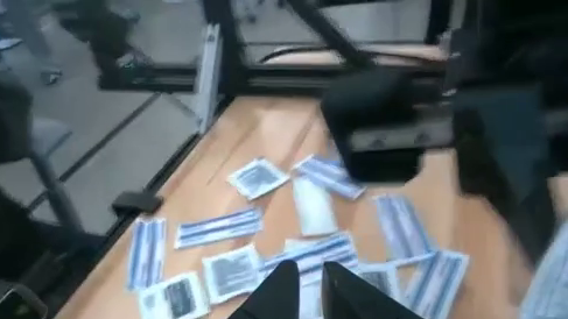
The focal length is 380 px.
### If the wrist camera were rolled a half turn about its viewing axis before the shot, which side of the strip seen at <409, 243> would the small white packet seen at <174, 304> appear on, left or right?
right

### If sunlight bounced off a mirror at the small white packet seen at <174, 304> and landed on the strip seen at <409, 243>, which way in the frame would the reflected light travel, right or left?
right

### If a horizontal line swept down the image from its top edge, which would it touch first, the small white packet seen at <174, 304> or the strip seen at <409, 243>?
the strip

